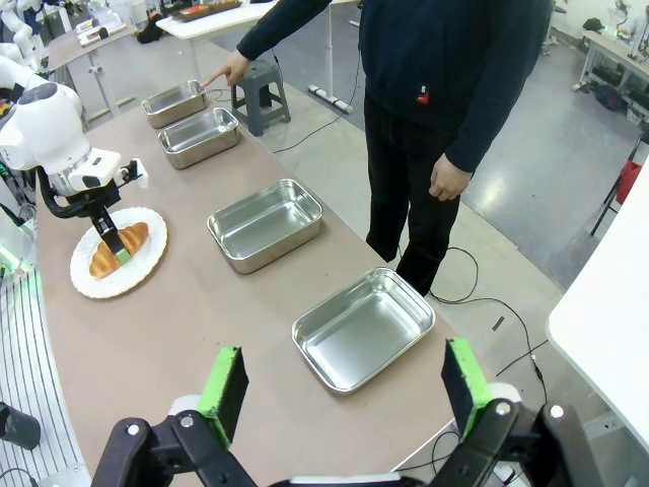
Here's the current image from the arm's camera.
What distance is pixel (598, 306) from the camera at?
A. 0.54 metres
B. 1.92 metres
C. 1.02 metres
Answer:
A
Pixel (563, 30) and pixel (16, 197): which one is nearer to the camera?
A. pixel (16, 197)
B. pixel (563, 30)
Answer:
A
Pixel (81, 14) closer than 5.7 metres to the lens?
A. Yes
B. No
Answer:
A
Work out how far pixel (16, 197) is from pixel (107, 139).
A. 7.08 metres
B. 3.51 metres
C. 14.25 metres
D. 1.75 metres
Answer:
D
Which sits closer to the camera, pixel (296, 471) or pixel (107, 139), in this frame?
A. pixel (296, 471)
B. pixel (107, 139)
Answer:
A
Give me the depth of pixel (620, 230).
A. 0.34 metres
B. 0.65 metres
Answer:
B
